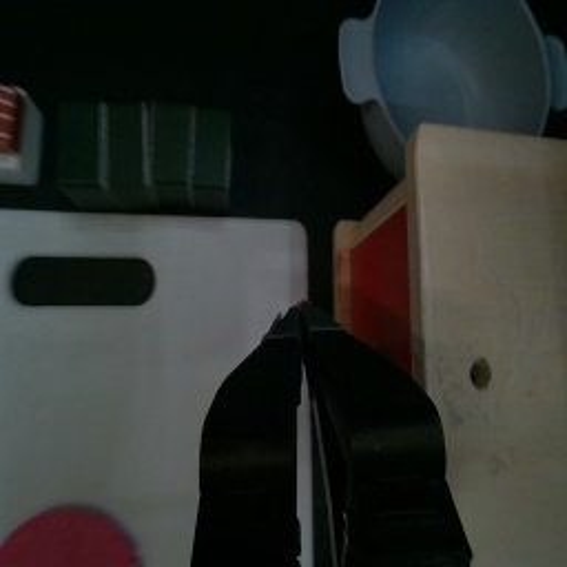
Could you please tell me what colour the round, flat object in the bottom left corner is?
Pinkish red

Can you tell how far the spot at [386, 541] is from the camera? (Unit: centimeters) Leave out the unit.
6.4

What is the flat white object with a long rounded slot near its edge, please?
A cutting board

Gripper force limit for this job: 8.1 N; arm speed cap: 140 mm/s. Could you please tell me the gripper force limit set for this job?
8.1 N

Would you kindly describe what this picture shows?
A dim view past a black gripper shows a white board with a slot and a round pinkish-red item on it, with a pale wooden box, a blue-grey bowl and some dark green blocks nearby.

